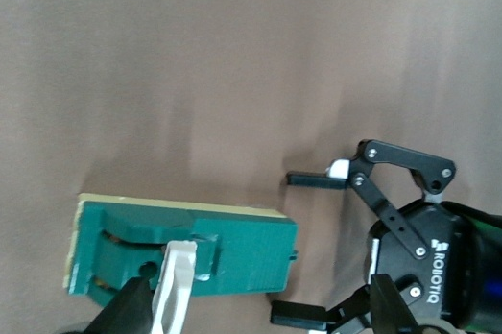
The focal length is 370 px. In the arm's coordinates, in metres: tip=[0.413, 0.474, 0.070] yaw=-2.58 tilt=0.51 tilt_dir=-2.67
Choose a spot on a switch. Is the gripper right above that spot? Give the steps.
Switch: pixel (237, 246)
Where the gripper would land: (226, 245)
Offset right in the image ~ 0.007 m
Offset up in the image ~ -0.002 m
Image right, in the arm's axes = (cos(yaw), sin(yaw)) = (cos(-2.58), sin(-2.58)) = (-0.846, -0.533)
Image up, in the arm's axes = (-sin(yaw), cos(yaw)) = (0.533, -0.846)
Move = offset right * image right + offset up * image up = 0.007 * (-0.846, -0.533) + (-0.002) * (0.533, -0.846) = (-0.007, -0.002) m
Target = tip + move = (0.413, 0.474) + (-0.007, -0.002) = (0.406, 0.472) m
Length of the move = sqrt((-0.007)**2 + (-0.002)**2) = 0.007 m
Lined up (within 0.02 m)? 0.007 < 0.02, so yes
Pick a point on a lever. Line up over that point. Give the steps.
Lever: pixel (174, 292)
Where the gripper would land: (226, 245)
Offset right in the image ~ -0.037 m
Offset up in the image ~ 0.005 m (measured parallel to the ground, though from here the point appears below the landing spot)
Image right, in the arm's axes = (cos(yaw), sin(yaw)) = (cos(-2.58), sin(-2.58)) = (-0.846, -0.533)
Image up, in the arm's axes = (-sin(yaw), cos(yaw)) = (0.533, -0.846)
Move = offset right * image right + offset up * image up = -0.037 * (-0.846, -0.533) + 0.005 * (0.533, -0.846) = (0.034, 0.015) m
Target = tip + move = (0.413, 0.474) + (0.034, 0.015) = (0.447, 0.489) m
Length of the move = sqrt(0.034**2 + 0.015**2) = 0.037 m
Lined up already (within 0.02 m)? 0.037 >= 0.02, so no
